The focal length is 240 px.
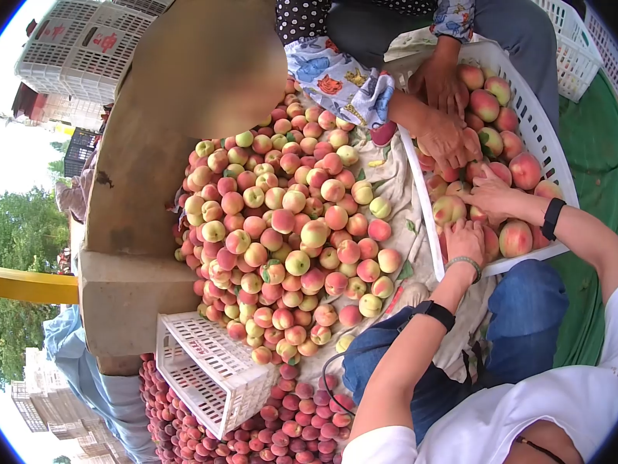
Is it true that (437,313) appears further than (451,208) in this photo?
No

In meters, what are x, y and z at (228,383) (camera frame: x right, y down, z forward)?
(-0.266, 0.505, 0.640)

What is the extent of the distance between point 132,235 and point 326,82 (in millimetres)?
1144

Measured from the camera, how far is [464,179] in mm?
443

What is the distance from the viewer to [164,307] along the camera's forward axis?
2.859 feet

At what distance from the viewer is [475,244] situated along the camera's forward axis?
1.039 feet

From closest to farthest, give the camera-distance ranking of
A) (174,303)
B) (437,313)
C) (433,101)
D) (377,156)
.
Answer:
(437,313)
(433,101)
(377,156)
(174,303)

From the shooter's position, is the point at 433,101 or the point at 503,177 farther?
the point at 433,101

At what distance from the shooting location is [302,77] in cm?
33.4

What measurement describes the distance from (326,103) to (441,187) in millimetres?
334

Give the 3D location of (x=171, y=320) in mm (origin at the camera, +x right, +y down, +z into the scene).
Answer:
(-604, 393, 870)

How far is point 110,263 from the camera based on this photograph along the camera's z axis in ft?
2.60

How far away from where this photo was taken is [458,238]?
0.35 meters

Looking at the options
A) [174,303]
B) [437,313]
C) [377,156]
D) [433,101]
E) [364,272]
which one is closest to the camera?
[437,313]

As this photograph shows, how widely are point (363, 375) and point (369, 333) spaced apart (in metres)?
0.07

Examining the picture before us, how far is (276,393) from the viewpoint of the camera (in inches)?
31.57

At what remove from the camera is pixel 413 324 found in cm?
27.7

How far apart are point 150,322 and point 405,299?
40.05 inches

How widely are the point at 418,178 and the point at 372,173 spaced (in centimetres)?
37.1

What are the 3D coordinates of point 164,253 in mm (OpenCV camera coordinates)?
(-784, 117, 1114)

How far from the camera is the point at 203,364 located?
0.69 m

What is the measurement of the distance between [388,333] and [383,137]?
635 millimetres

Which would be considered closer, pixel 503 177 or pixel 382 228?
pixel 503 177
